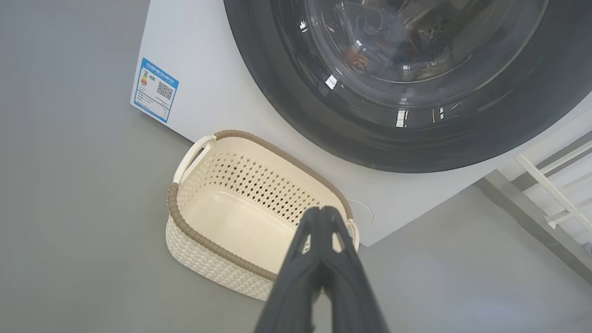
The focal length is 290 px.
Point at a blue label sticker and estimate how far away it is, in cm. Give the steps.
Pixel: (157, 83)
Opposite edges: (137, 85), (174, 96)
Size in pixels = sqrt((174 - 137)^2 + (96 - 85)^2) = 39 px
Physical size: about 6.8 cm
Depth = focal length * physical size / size in pixels = 290 * 6.8 / 39 = 50.6 cm
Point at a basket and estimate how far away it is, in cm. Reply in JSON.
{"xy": [245, 189], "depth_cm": 55.9}
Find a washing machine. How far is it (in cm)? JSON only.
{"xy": [286, 61], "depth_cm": 38.9}
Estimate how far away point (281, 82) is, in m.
0.403
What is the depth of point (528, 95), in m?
0.351
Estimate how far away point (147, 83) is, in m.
0.481
